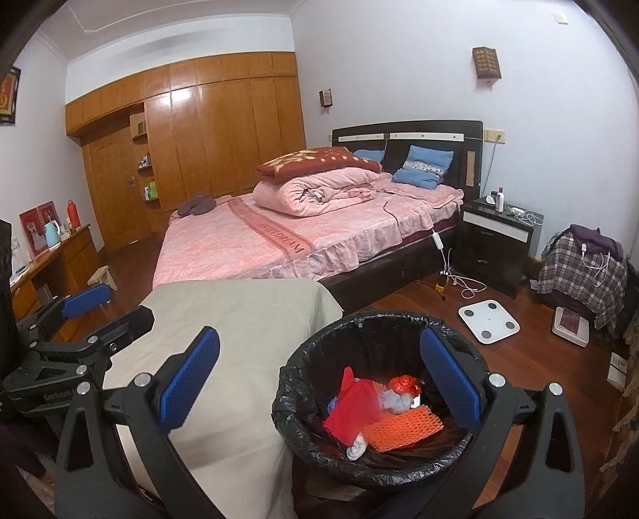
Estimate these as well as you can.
(1) So how far away from us is the spot at (269, 410) in this picture? (in centimeters) Round it. Say it as you would aloud.
Solution: Thirty-two centimetres
(2) So how far away from us is the spot at (231, 446) in this picture? (in centimeters) Round it. Say it as you would aloud.
Solution: Twenty-six centimetres
(3) So how far away from us is the spot at (357, 248) in this picture? (in centimeters) Round it. Say it as you would aloud.
Solution: One hundred fifteen centimetres
(4) So how far away from us is the spot at (462, 143) in this picture? (in centimeters) Round it. Say it as you would aloud.
Solution: One hundred thirty-eight centimetres
(5) So how far away from us is the spot at (195, 105) in this picture? (in centimeters) Round it. Say it as you would aloud.
Solution: Two hundred forty-four centimetres
